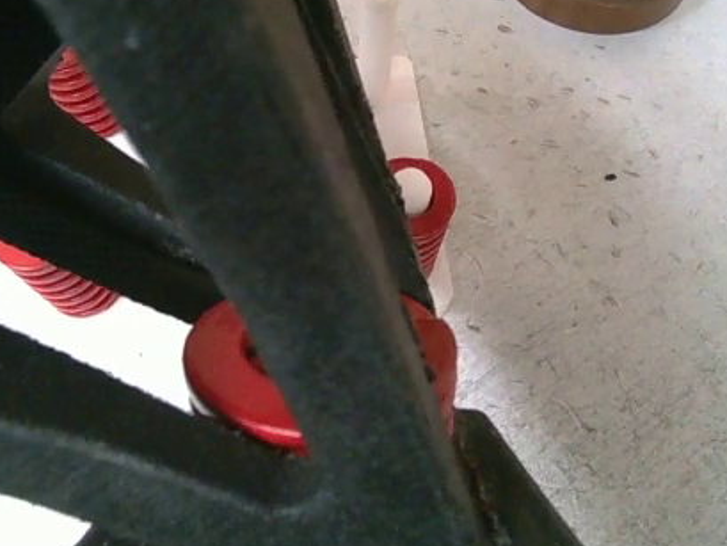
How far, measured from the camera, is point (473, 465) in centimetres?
7.6

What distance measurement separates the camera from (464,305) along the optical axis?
0.908 ft

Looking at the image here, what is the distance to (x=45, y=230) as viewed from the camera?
3.74 inches

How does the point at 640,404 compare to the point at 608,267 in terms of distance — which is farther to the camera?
the point at 608,267

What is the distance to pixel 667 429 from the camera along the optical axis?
10.37 inches

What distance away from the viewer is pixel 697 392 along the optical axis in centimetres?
26.9

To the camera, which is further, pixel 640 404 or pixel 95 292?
pixel 640 404

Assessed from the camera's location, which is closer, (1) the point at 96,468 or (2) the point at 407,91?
(1) the point at 96,468

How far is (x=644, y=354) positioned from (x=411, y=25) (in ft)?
0.59

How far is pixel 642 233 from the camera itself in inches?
11.55

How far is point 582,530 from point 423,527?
0.677ft

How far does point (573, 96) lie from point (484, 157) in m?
0.06

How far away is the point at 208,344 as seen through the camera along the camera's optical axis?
0.08m

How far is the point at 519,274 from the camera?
0.28 metres

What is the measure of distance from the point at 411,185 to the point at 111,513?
0.17 meters

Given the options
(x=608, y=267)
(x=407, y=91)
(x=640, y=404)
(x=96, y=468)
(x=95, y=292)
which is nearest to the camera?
(x=96, y=468)

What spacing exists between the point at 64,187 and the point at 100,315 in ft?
0.60

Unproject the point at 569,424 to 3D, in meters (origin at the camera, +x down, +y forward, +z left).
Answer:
(0.054, 0.262, -0.074)

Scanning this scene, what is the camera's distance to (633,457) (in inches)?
10.19

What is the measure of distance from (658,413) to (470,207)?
0.10 m

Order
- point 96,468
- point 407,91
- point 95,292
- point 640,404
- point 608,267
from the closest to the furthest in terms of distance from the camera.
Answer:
point 96,468, point 95,292, point 640,404, point 608,267, point 407,91

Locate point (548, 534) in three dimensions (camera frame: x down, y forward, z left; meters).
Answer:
(0.023, 0.064, -0.016)

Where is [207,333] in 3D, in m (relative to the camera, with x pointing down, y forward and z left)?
(0.007, 0.086, 0.020)
